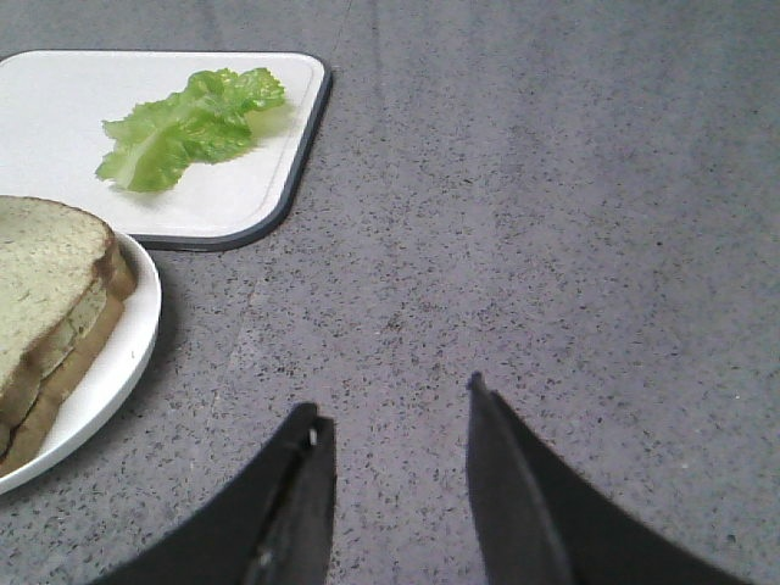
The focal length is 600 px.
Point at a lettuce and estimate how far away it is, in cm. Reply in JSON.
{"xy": [199, 124], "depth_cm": 43.1}
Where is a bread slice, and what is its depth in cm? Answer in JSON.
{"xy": [66, 277], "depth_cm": 30.8}
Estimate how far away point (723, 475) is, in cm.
26.1
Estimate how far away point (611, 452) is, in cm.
27.0
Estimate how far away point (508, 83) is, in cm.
49.3
